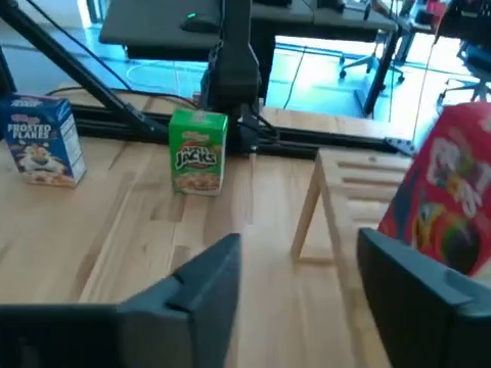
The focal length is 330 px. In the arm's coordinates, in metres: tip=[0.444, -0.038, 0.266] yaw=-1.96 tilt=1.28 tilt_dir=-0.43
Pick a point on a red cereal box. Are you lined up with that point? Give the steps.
Red cereal box: pixel (490, 208)
Where the gripper would land if lowered vertically: below the image
Offset right in the image ≈ 0.094 m
Offset up in the image ≈ 0.040 m
Image right, in the arm's axes = (cos(yaw), sin(yaw)) = (cos(-1.96), sin(-1.96)) = (-0.379, -0.925)
Image up, in the arm's axes = (-sin(yaw), cos(yaw)) = (0.925, -0.379)
Move = offset right * image right + offset up * image up = 0.094 * (-0.379, -0.925) + 0.040 * (0.925, -0.379) = (0.001, -0.102) m
Goal = tip + move = (0.444, -0.038) + (0.001, -0.102) = (0.445, -0.140) m
Distance to move = sqrt(0.001^2 + (-0.102)^2) = 0.102 m
Lined up (within 0.02 m)? 0.102 >= 0.02, so no
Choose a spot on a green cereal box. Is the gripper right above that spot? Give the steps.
Green cereal box: pixel (196, 127)
Where the gripper would land if lowered vertically: below the image
Offset right in the image ≈ -0.088 m
Offset up in the image ≈ 0.314 m
Image right, in the arm's axes = (cos(yaw), sin(yaw)) = (cos(-1.96), sin(-1.96)) = (-0.379, -0.925)
Image up, in the arm's axes = (-sin(yaw), cos(yaw)) = (0.925, -0.379)
Move = offset right * image right + offset up * image up = -0.088 * (-0.379, -0.925) + 0.314 * (0.925, -0.379) = (0.324, -0.038) m
Goal = tip + move = (0.444, -0.038) + (0.324, -0.038) = (0.768, -0.076) m
Distance to move = sqrt(0.324^2 + (-0.038)^2) = 0.326 m
Lined up (within 0.02 m)? 0.326 >= 0.02, so no
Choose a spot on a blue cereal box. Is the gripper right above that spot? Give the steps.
Blue cereal box: pixel (35, 118)
Where the gripper would land if lowered vertically: below the image
Offset right in the image ≈ -0.287 m
Offset up in the image ≈ 0.299 m
Image right, in the arm's axes = (cos(yaw), sin(yaw)) = (cos(-1.96), sin(-1.96)) = (-0.379, -0.925)
Image up, in the arm's axes = (-sin(yaw), cos(yaw)) = (0.925, -0.379)
Move = offset right * image right + offset up * image up = -0.287 * (-0.379, -0.925) + 0.299 * (0.925, -0.379) = (0.385, 0.152) m
Goal = tip + move = (0.444, -0.038) + (0.385, 0.152) = (0.829, 0.114) m
Distance to move = sqrt(0.385^2 + 0.152^2) = 0.414 m
Lined up (within 0.02 m)? 0.414 >= 0.02, so no
